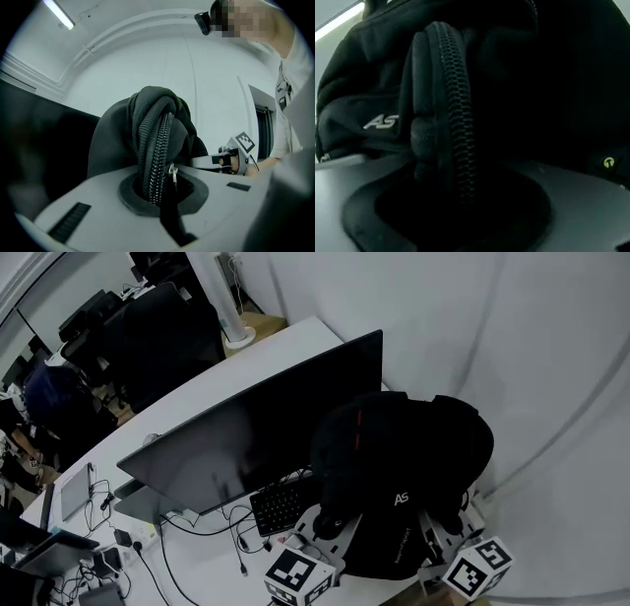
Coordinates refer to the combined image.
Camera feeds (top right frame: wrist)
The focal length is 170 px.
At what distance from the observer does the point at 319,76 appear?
297.3 cm

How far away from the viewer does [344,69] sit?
13.3 centimetres

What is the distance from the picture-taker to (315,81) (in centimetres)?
301.1

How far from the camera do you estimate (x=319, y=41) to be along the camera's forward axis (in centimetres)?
229.9

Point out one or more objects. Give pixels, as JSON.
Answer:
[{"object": "backpack", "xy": [439, 107]}]

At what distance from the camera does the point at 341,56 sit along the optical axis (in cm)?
12.9
